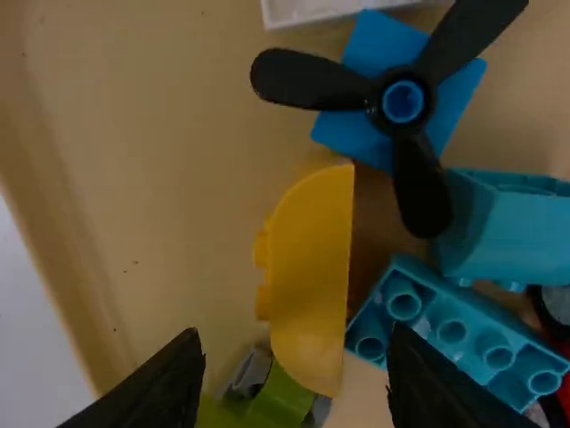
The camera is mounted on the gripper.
> Please give the horizontal and the vertical move that line up the jaws with the black propeller near x=411, y=98.
2.6 centimeters to the right, then 6.2 centimeters up
> Looking at this frame, should the TCP go left to align with the blue brick near x=454, y=331? (Y/N)
N
> Based on the hand-eye camera, up or down to aim at the curved yellow block near x=311, y=277?
Up
